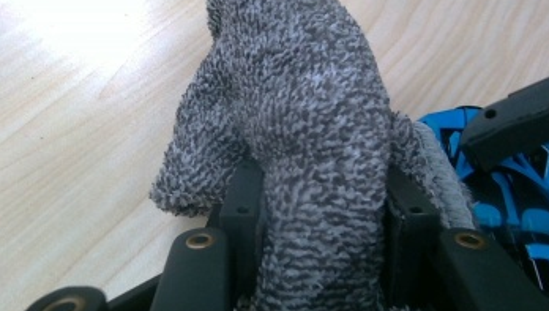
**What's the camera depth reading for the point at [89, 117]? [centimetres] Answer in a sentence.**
The depth of the point at [89, 117] is 14.5 cm.

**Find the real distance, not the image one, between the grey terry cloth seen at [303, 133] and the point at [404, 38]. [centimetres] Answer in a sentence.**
Measured in 3D, the distance from the grey terry cloth seen at [303, 133] to the point at [404, 38] is 13.4 cm.

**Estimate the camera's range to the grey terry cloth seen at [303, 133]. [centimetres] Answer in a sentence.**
From where the picture was taken, the grey terry cloth seen at [303, 133] is about 6.8 cm away.

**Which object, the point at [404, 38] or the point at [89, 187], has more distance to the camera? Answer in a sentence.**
Comparing how far the point at [404, 38] and the point at [89, 187] are from the camera, the farther is the point at [404, 38].

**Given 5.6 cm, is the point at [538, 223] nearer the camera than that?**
No

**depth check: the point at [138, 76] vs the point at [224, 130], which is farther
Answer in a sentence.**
In terms of distance to the camera, between the point at [138, 76] and the point at [224, 130] the larger belongs to the point at [138, 76].

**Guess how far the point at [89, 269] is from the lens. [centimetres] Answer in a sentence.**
In camera coordinates, the point at [89, 269] has a depth of 11.7 cm.

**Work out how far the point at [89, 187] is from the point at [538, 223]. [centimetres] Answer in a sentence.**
The point at [538, 223] lies at a distance from the point at [89, 187] of about 15.6 cm.

